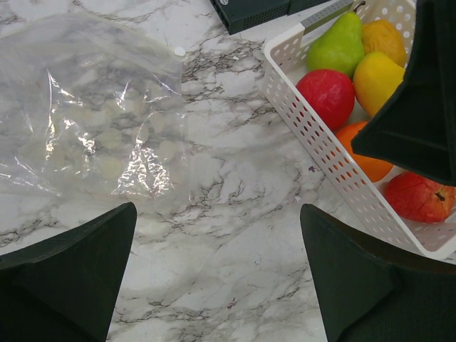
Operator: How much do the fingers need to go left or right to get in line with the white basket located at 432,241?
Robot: My estimate is 22.2 centimetres right.
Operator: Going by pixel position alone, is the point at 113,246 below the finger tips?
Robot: Yes.
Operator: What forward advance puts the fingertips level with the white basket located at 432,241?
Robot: 5.2 centimetres in the pointing direction.
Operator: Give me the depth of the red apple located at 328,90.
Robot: Approximately 32.0 centimetres.
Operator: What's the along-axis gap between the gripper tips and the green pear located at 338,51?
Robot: Around 25.6 centimetres forward.
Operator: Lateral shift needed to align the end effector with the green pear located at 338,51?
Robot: Roughly 14.0 centimetres right.
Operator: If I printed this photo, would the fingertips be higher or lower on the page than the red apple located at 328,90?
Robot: The fingertips are lower in the photo.
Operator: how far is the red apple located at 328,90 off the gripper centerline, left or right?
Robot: It comes to 12.0 centimetres right.
